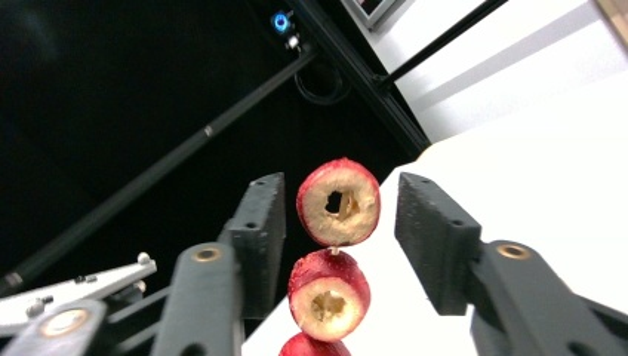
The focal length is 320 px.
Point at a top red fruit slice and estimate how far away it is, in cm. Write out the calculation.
Location: (341, 227)
Endpoints: (338, 159), (338, 245)
Size in pixels = 245 − 159 = 86 px
Physical size ≈ 2.5 cm
Distance from the camera = focal length × physical size / size in pixels = 320 × 2.5 / 86 = 9.3 cm
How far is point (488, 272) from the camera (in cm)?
6.5
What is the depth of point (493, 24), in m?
1.31
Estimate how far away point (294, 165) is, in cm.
136.0
